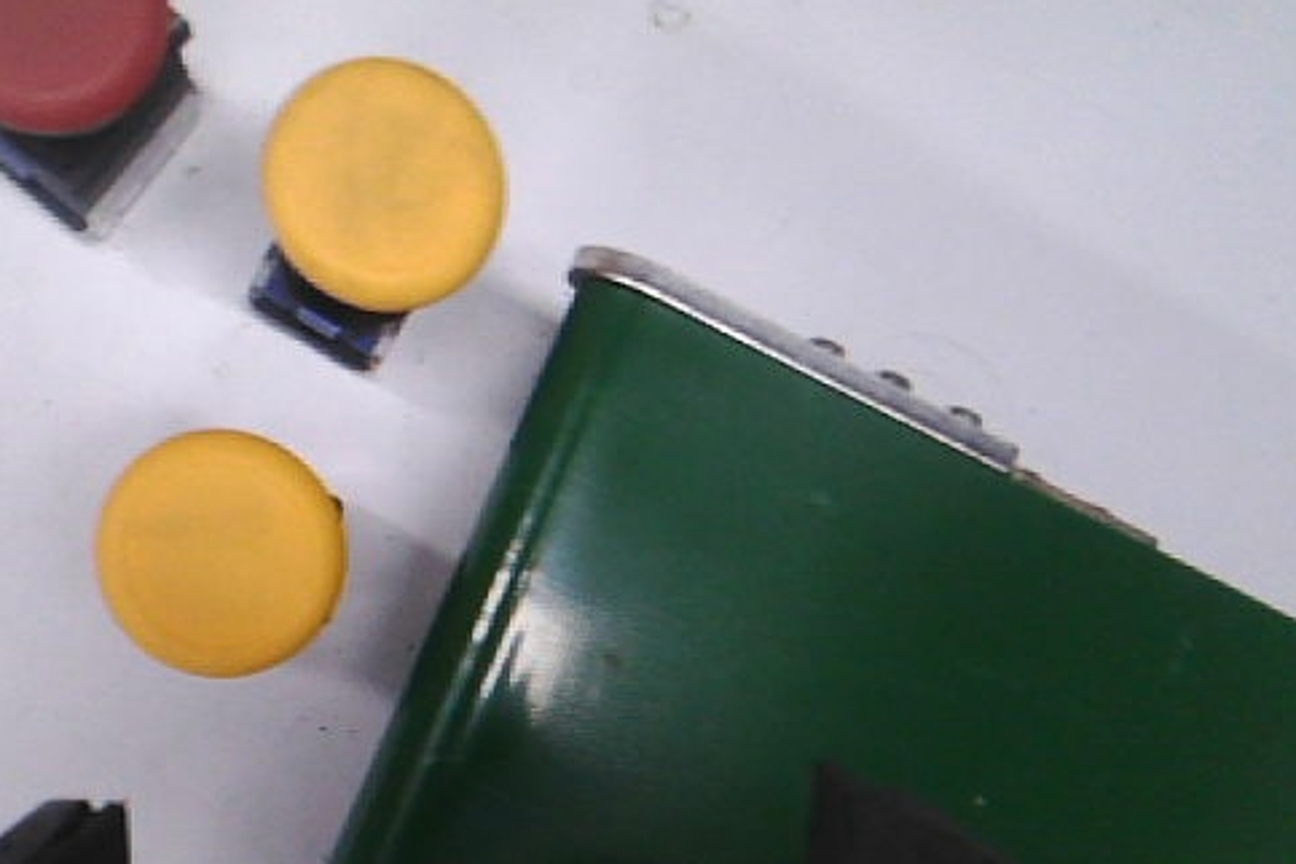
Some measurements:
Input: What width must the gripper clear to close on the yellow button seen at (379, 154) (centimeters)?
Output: 3.7 cm
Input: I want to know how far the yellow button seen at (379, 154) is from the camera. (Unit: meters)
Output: It's 0.204 m away.
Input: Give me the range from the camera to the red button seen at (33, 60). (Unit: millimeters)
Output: About 195 mm from the camera.
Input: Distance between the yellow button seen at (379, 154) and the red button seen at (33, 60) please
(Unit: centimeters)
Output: Roughly 5.2 cm.
